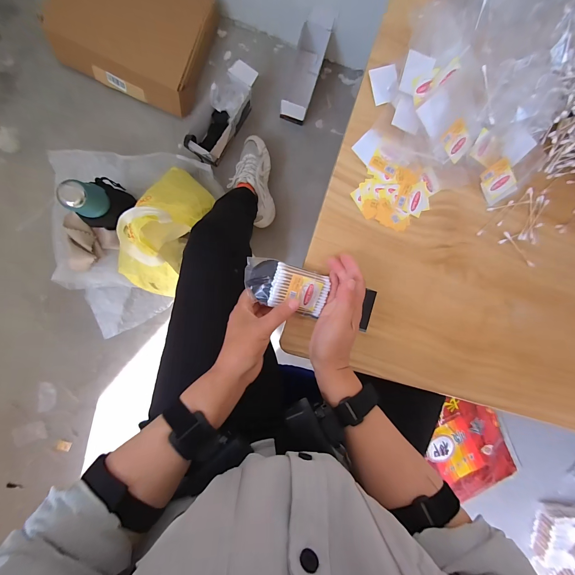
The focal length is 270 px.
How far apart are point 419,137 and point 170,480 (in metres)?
0.491

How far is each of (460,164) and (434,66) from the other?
12.7 cm

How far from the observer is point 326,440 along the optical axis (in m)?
0.271

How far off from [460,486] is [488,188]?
119.8 centimetres

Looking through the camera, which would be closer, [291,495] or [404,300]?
[291,495]

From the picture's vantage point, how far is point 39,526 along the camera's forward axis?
8.40 inches

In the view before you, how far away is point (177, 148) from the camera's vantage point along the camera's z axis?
33.66 inches

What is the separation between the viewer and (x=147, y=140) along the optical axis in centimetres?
86.4

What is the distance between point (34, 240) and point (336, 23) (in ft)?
3.694

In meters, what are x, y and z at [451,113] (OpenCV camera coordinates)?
(0.214, -0.227, 0.349)

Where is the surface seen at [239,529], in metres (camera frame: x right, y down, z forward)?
(-0.030, 0.150, 0.165)

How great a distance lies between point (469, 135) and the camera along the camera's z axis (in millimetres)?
365

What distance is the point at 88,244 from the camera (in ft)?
2.481

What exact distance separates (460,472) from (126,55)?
1763 millimetres

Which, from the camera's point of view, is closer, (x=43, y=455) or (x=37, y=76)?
(x=37, y=76)

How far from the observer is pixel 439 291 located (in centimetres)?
39.1

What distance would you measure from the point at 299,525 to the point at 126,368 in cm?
85.2

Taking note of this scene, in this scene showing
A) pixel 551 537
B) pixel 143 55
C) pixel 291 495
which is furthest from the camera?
pixel 551 537

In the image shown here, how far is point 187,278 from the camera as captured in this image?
446mm

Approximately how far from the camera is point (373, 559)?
6.64 inches

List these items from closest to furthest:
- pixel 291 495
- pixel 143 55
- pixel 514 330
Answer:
pixel 291 495, pixel 514 330, pixel 143 55

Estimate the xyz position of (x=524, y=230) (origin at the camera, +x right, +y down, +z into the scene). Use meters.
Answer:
(0.353, -0.085, 0.399)

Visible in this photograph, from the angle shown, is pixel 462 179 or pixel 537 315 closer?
pixel 462 179
